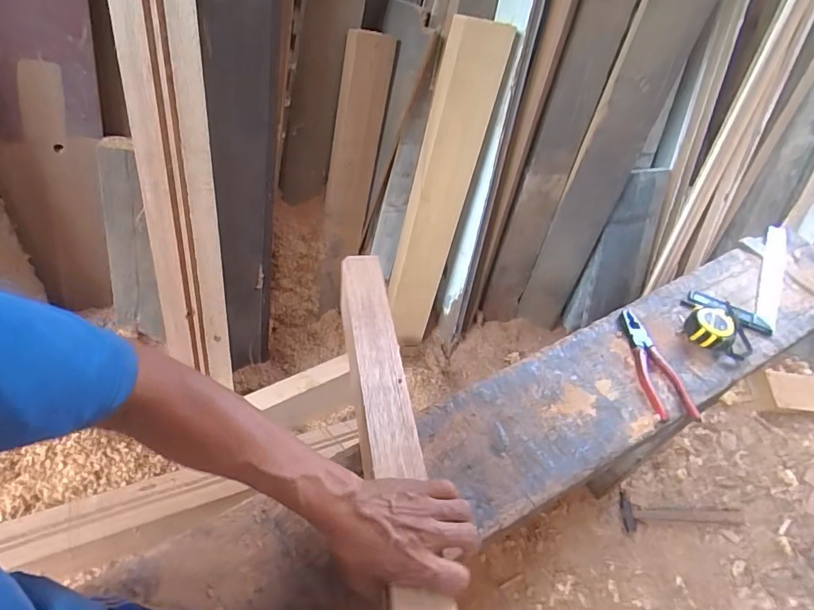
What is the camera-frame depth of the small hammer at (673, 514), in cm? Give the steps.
Opposite edges: (618, 503), (743, 524)
True span across the view: about 31.0 cm
Span in the image = sqrt((743 - 618)^2 + (524 - 503)^2) = 127 px
Focal length: about 470 px
Depth = focal length * true span / span in the image = 470 * 31.0 / 127 = 114.7 cm
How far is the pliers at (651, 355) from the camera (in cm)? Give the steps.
Opposite edges: (628, 309), (692, 419)
True span across the view: about 19.5 cm
Span in the image = sqrt((692 - 628)^2 + (419 - 309)^2) = 127 px
Depth = focal length * true span / span in the image = 470 * 19.5 / 127 = 72.2 cm
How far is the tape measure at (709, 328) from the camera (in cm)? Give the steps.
Opposite edges: (683, 328), (736, 328)
True span across the view: about 8.5 cm
Span in the image = 736 - 683 = 53 px
Depth = focal length * true span / span in the image = 470 * 8.5 / 53 = 75.4 cm
